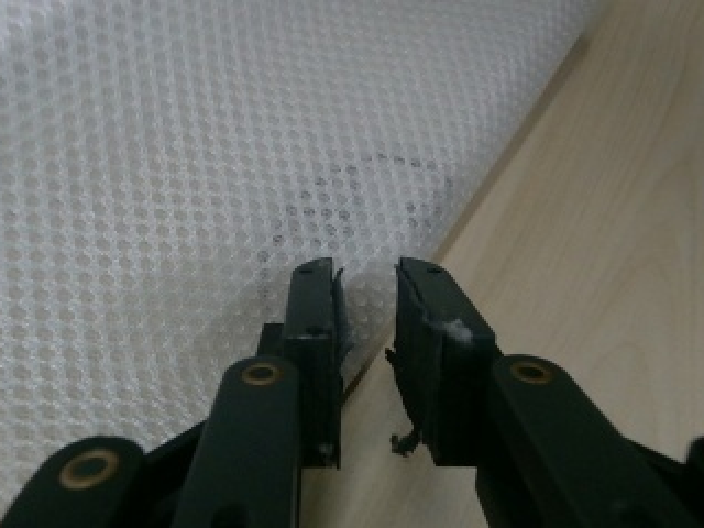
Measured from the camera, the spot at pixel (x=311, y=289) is 3.4 in away.
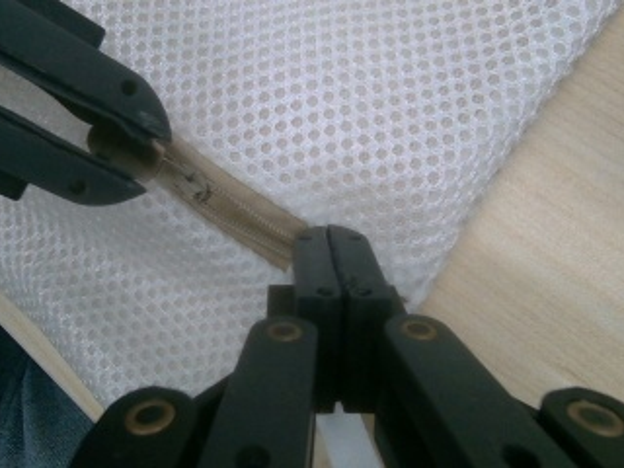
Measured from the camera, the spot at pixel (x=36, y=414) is 7.1 in away.
